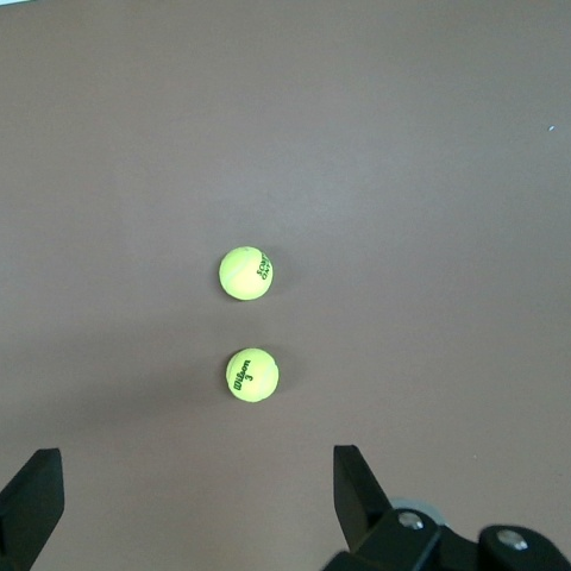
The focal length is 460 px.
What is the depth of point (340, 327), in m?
0.626
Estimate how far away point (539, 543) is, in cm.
9.4
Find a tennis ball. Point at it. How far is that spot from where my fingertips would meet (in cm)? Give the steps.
Where the fingertips would meet: pixel (198, 455), depth ≈ 16.4 cm
Tennis ball: pixel (245, 273), depth ≈ 55.9 cm
Ahead = object depth - fingertip depth = 55.9 - 16.4 = 39.5 cm
Right of the fingertips ≈ 3.1 cm
Down from the fingertips ≈ -7.7 cm
Straight-line distance = √(ahead² + right² + down²) = √(39.5² + 3.1² + (-7.7)²) = 40.4 cm
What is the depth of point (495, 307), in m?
0.624
